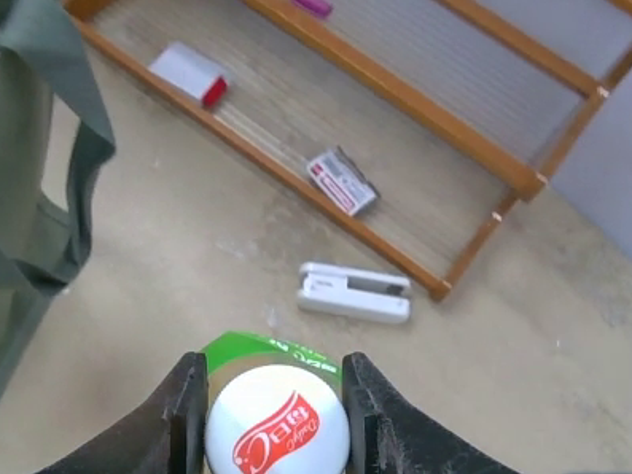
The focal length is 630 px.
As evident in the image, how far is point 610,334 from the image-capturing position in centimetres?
63.5

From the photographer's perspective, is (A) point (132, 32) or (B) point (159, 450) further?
(A) point (132, 32)

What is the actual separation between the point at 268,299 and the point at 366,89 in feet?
0.93

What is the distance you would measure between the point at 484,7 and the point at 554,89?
3.76 inches

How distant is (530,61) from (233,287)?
329 millimetres

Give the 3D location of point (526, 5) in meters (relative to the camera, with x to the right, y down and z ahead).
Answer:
(0.181, -0.199, 0.568)

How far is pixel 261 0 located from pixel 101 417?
1.213ft

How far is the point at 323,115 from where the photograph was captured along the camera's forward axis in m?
0.69

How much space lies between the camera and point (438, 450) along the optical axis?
0.09 metres

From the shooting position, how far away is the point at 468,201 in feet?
2.22

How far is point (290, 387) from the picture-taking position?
0.12 meters

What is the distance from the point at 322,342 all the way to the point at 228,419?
0.46 m

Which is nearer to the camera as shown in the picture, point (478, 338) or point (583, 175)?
point (478, 338)

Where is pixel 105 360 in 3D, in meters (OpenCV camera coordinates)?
(-0.181, 0.106, 0.521)

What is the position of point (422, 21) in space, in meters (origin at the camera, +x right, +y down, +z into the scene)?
(0.093, -0.188, 0.573)

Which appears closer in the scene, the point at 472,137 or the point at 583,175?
the point at 472,137

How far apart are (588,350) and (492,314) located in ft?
0.34

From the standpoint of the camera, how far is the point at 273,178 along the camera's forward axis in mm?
642

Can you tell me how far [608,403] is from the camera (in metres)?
0.60

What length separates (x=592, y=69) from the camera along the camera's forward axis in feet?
1.85

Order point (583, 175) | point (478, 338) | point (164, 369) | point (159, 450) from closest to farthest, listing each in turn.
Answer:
point (159, 450), point (164, 369), point (478, 338), point (583, 175)

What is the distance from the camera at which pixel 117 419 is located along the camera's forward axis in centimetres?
50.0

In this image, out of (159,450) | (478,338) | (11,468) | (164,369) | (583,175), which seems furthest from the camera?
(583,175)
